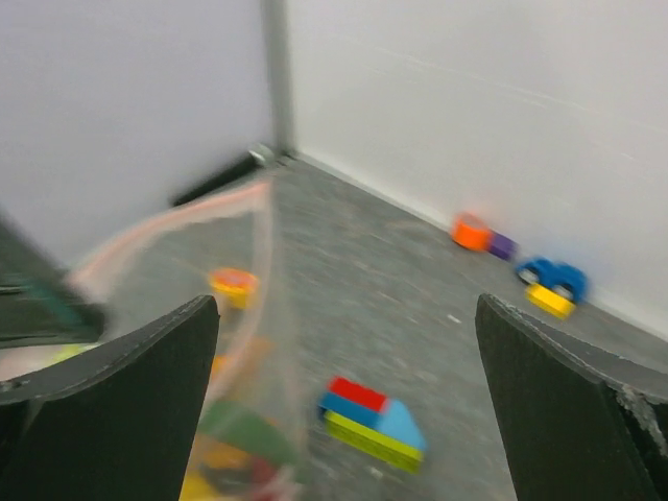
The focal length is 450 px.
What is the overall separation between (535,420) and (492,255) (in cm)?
60.8

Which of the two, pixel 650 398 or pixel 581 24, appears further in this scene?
pixel 581 24

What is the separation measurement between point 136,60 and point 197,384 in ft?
2.228

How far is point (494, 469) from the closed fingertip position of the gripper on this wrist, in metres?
0.378

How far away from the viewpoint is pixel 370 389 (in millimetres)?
466

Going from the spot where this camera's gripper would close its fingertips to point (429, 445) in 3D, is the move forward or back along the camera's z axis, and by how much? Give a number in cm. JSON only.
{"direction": "forward", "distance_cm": 30.4}

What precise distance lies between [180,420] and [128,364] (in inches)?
1.31

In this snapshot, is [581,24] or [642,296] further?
[642,296]

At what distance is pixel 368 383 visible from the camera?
0.510 metres

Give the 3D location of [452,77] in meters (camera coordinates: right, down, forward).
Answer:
(0.165, -0.241, 0.622)

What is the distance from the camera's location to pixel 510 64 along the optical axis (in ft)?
1.825

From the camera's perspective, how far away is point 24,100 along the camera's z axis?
0.598 m

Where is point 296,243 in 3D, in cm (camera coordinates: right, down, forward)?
(-5.7, -1.0, 70.2)

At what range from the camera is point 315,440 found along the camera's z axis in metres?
0.460

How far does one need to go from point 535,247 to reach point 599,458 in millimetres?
634

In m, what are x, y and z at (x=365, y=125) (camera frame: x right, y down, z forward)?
(0.056, -0.215, 0.780)

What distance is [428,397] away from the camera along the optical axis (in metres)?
0.495

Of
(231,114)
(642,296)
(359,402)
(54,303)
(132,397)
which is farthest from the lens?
(231,114)

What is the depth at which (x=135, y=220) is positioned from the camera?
80.2 cm

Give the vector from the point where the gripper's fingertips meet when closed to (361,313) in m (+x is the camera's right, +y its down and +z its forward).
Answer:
(0.032, 0.065, 0.440)

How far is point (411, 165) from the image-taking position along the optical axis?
0.748 meters

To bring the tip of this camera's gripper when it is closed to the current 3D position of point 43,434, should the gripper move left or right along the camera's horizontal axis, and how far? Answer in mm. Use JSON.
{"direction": "left", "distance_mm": 46}

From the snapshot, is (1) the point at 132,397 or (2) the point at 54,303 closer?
(1) the point at 132,397

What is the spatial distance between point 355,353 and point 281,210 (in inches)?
12.58

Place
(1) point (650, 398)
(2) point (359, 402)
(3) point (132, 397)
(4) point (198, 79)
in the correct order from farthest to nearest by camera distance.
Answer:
(4) point (198, 79) → (2) point (359, 402) → (3) point (132, 397) → (1) point (650, 398)

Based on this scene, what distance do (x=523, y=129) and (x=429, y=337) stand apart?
0.983 ft

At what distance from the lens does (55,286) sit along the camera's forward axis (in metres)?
0.191
